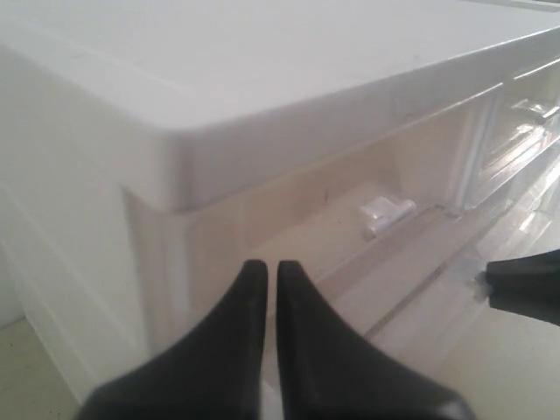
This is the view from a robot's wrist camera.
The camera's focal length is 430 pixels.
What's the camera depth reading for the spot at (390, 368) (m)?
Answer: 0.066
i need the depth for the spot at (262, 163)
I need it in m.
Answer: 0.111
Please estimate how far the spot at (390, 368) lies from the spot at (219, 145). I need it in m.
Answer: 0.060
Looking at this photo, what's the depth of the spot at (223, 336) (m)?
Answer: 0.076
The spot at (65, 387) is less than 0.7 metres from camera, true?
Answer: Yes
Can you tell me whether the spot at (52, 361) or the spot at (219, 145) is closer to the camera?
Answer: spot at (219, 145)
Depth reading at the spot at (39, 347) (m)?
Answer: 0.328
